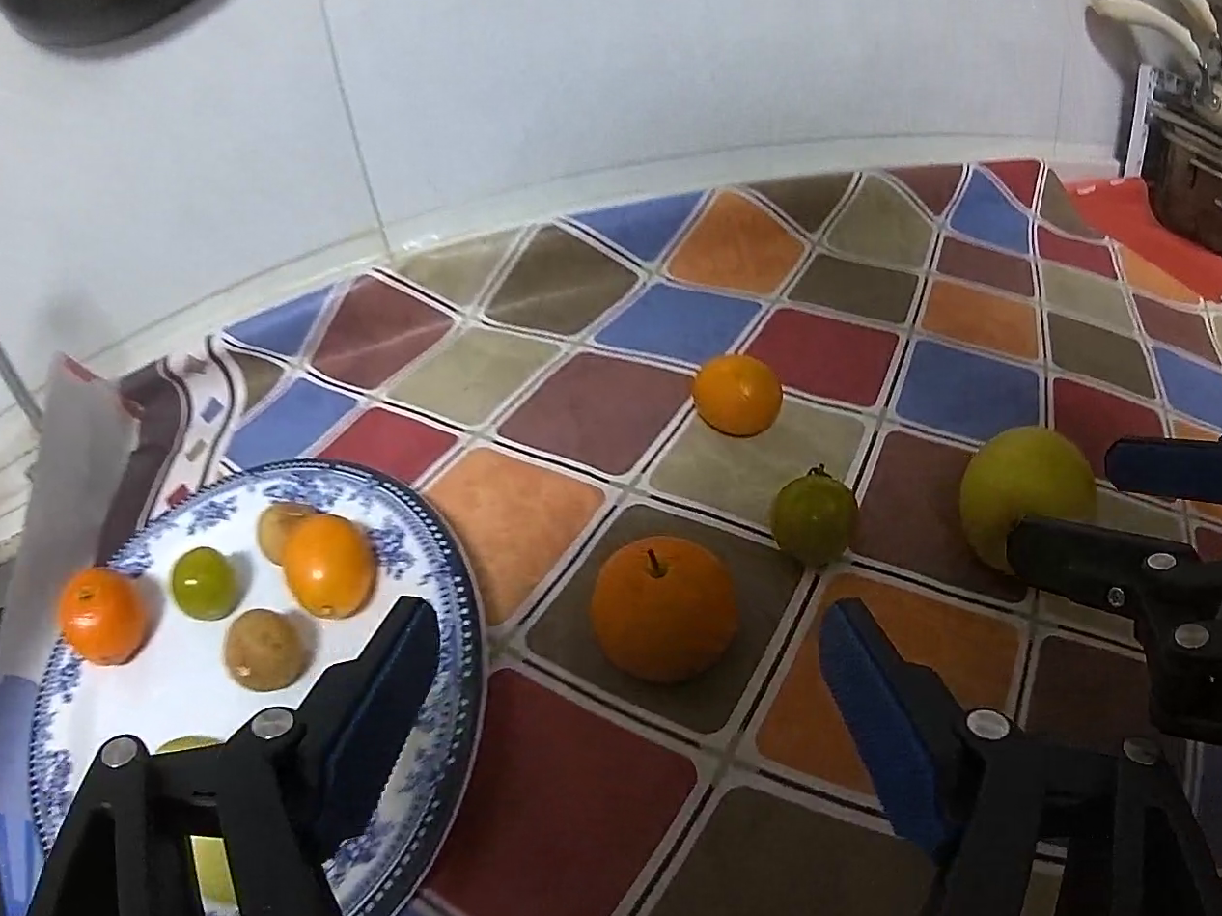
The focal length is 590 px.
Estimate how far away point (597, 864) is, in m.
0.123
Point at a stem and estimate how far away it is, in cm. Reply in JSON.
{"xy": [655, 567], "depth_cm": 15.0}
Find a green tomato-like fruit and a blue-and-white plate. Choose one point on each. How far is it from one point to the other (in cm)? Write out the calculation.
Green tomato-like fruit: pixel (814, 517), depth ≈ 17.5 cm
Blue-and-white plate: pixel (446, 565), depth ≈ 18.5 cm
Gap in the image plane ≈ 11.8 cm
Depth gap = 18.5 - 17.5 = 1.0 cm
Straight-line distance = √(gap in the image plane² + depth gap²) = √(11.8² + 1.0²) = 11.8 cm
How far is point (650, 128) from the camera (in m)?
0.325
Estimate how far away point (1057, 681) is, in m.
0.137
